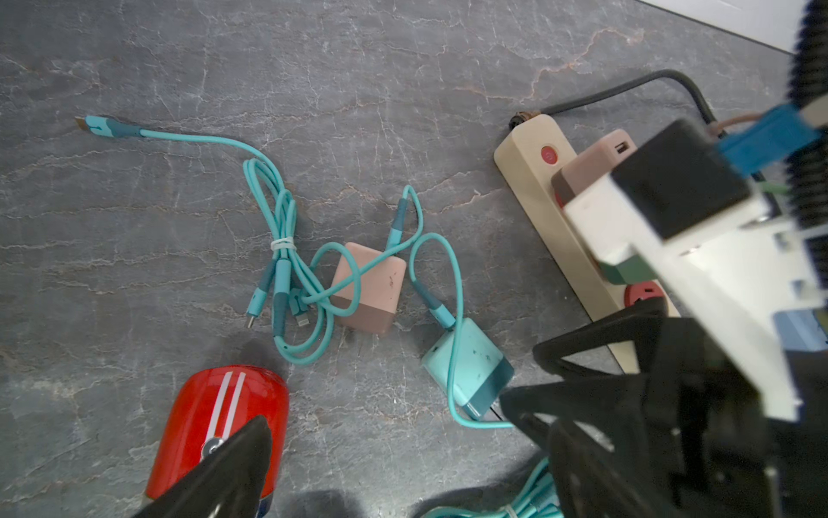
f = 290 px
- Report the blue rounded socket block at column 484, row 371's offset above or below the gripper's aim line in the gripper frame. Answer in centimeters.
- The up/down move of the end effector in its own frame that lines it up with the blue rounded socket block at column 484, row 371 is 4.9 cm down.
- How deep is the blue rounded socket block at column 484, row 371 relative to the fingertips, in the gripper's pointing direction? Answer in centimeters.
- 6.9 cm or so.
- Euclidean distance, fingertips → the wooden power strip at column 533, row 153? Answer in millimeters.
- About 203 mm from the wooden power strip at column 533, row 153.
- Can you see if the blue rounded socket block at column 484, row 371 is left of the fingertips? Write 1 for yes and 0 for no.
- 0
